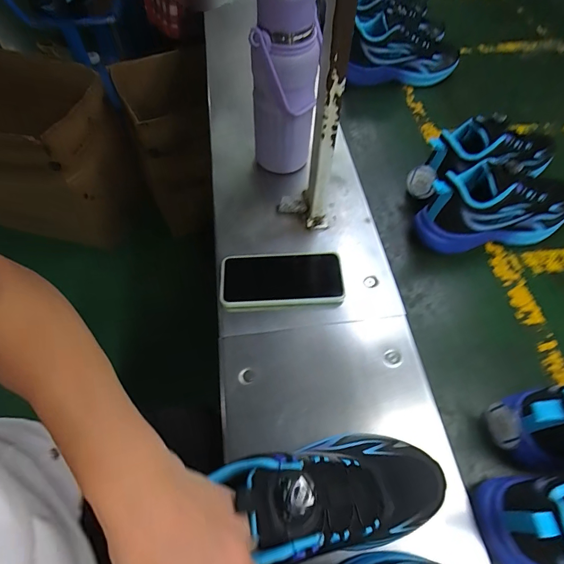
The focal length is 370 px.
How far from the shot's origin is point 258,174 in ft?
2.076

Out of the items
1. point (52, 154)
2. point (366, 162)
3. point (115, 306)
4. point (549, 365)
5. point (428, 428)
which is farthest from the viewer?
point (115, 306)

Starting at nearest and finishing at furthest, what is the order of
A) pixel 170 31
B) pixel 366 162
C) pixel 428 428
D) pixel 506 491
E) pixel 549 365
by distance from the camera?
pixel 506 491 < pixel 428 428 < pixel 549 365 < pixel 366 162 < pixel 170 31

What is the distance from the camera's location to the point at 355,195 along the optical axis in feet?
1.981

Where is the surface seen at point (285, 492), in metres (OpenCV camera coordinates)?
(0.002, 0.146, 0.260)

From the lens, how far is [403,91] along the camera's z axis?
2.590 ft

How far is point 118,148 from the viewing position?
3.538ft

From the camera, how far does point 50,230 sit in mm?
1299

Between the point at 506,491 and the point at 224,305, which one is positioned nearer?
the point at 506,491

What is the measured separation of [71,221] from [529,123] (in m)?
1.319

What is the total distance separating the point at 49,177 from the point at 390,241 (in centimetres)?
103.8

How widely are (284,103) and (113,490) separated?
1.548ft

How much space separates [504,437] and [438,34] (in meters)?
0.864

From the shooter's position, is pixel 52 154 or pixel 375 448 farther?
pixel 52 154

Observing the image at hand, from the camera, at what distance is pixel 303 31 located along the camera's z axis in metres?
0.458

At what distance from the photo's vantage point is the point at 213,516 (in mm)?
235

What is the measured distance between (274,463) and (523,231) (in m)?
0.497

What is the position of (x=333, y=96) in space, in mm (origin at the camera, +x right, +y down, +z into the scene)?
(55, -200, 405)

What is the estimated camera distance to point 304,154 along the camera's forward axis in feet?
1.947

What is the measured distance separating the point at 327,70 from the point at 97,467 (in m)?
0.407

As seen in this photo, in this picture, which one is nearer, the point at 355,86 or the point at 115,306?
the point at 355,86

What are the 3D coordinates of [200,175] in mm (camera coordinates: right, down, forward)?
(-264, -345, 1213)

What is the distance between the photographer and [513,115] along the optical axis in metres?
0.760
